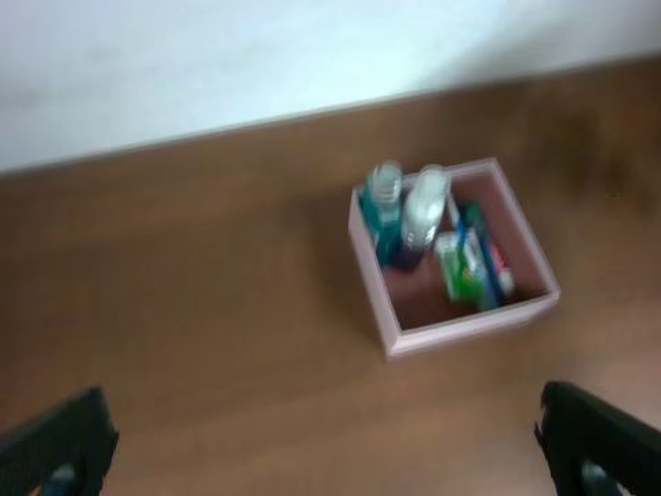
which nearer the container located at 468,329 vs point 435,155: The container located at 468,329
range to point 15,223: 634 millimeters
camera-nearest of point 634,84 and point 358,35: Point 358,35
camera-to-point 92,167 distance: 677 millimeters
